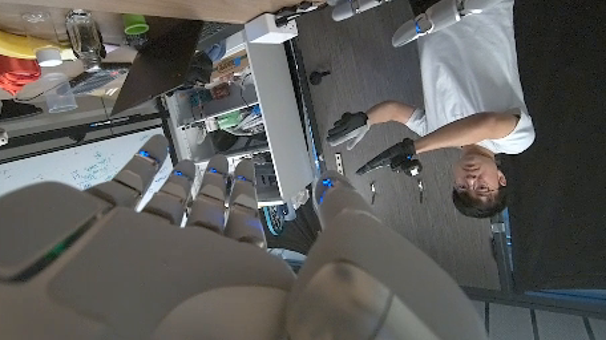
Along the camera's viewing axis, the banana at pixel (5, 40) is 0.44 metres out.
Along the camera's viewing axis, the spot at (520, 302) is 1.74 metres out.
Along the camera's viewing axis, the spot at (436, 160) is 1.74 metres out.
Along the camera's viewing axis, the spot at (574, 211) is 1.52 metres out.
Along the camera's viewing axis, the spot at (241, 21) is 0.68 metres out.
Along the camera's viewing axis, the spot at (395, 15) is 1.53 metres out.
